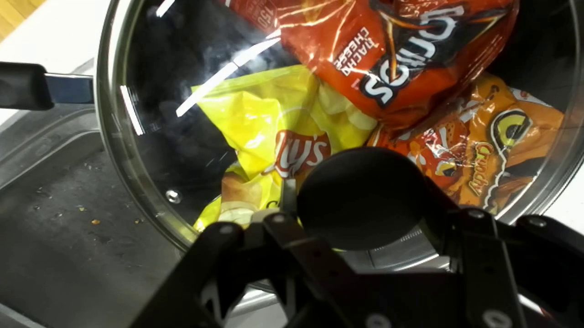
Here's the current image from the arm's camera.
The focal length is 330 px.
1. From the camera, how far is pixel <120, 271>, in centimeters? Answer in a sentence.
It's roughly 54.9 cm from the lens.
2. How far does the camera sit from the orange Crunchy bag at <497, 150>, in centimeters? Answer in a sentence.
I'd estimate 19.9 cm.
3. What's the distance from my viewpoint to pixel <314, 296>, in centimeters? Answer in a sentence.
That's 8.6 cm.
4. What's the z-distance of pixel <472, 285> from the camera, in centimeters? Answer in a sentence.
It's roughly 8.1 cm from the lens.
